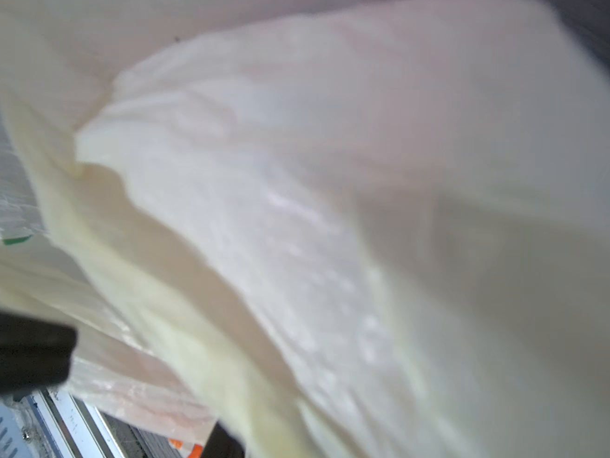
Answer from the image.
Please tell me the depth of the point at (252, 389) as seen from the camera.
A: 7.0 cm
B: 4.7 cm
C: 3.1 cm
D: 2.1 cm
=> A: 7.0 cm
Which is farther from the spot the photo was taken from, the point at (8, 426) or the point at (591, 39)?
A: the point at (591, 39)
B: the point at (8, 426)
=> B: the point at (8, 426)
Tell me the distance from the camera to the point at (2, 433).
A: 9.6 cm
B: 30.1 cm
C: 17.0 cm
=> B: 30.1 cm
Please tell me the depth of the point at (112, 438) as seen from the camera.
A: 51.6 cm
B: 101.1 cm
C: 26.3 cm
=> C: 26.3 cm
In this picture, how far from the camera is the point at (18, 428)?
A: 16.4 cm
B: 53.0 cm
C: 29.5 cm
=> C: 29.5 cm
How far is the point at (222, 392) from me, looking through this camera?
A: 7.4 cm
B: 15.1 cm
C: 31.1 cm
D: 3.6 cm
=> A: 7.4 cm
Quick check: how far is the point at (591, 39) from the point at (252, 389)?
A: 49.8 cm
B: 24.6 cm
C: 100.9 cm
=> B: 24.6 cm
